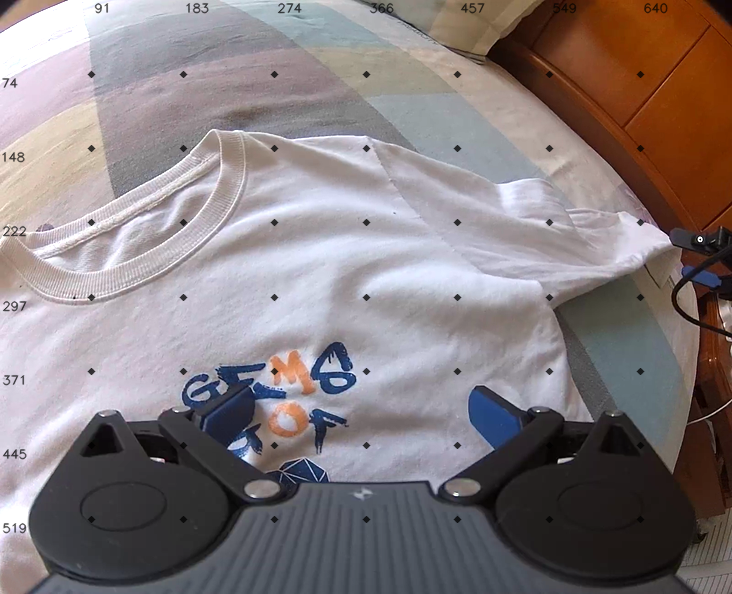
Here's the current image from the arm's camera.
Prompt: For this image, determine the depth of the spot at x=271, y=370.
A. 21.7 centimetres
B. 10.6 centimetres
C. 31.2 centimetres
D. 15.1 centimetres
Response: D

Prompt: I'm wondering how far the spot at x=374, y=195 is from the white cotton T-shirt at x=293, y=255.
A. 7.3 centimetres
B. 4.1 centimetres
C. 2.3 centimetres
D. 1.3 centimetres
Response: A

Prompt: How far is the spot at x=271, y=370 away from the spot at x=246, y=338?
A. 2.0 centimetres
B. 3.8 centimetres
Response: A

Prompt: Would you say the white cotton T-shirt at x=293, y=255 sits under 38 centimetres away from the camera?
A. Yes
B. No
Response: A

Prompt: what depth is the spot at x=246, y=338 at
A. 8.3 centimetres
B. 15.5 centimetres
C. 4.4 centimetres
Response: B

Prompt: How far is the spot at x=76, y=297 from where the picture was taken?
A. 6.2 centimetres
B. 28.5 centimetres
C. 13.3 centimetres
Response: C

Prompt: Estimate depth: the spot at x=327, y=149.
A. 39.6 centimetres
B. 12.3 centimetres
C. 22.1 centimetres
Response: C

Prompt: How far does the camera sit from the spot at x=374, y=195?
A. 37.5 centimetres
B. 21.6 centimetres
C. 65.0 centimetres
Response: B

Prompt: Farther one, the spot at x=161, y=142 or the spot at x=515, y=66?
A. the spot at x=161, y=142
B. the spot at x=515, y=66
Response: B

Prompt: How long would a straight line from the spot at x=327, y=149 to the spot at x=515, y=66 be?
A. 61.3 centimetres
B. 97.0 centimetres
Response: A

